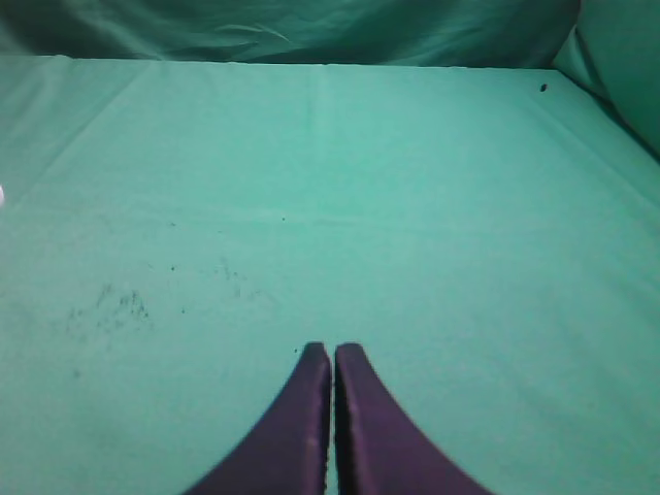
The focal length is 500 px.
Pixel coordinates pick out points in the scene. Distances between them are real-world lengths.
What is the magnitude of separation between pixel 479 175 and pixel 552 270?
123 millimetres

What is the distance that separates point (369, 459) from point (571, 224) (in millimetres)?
355

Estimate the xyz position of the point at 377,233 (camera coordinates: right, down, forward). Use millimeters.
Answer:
(34, 3, 378)

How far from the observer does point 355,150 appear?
0.48 meters

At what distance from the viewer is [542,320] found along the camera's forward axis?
12.09 inches

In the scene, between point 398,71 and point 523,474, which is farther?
point 398,71

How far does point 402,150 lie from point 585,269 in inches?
7.79

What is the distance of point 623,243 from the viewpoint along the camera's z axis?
36.1 centimetres

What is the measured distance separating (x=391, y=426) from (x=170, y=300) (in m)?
0.27

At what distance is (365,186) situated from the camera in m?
0.43

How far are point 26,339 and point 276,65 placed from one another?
46.1cm

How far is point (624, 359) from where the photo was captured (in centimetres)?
28.3

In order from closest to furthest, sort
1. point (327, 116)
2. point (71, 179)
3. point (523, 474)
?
point (523, 474)
point (71, 179)
point (327, 116)

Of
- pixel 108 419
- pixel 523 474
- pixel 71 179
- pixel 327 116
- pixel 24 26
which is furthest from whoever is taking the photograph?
pixel 24 26

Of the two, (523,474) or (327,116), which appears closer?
(523,474)

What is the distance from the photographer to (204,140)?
49.6cm

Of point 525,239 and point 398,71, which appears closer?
point 525,239

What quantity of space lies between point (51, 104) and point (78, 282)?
31.8 centimetres

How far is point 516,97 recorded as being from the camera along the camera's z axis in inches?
21.98

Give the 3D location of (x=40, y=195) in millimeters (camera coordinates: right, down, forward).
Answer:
(-242, -28, 424)

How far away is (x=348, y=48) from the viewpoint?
0.67 meters

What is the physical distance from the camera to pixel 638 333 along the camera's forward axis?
297 millimetres

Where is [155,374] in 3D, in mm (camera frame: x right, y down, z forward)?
(-97, 80, 280)
